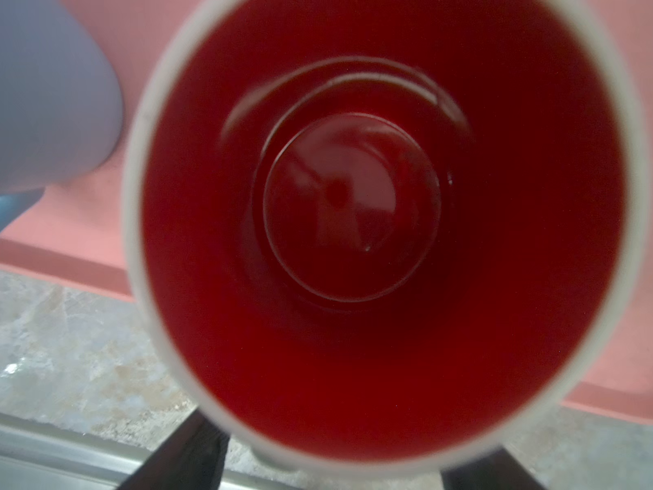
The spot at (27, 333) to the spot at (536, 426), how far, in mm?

approx 277 millimetres

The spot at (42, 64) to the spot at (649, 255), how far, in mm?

approx 253 millimetres

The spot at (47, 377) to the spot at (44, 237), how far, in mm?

approx 72 millimetres

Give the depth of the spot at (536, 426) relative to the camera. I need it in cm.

Its depth is about 14.8 centimetres.

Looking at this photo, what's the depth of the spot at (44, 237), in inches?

I'd estimate 5.4 inches.

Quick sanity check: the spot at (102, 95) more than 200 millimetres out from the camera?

No.

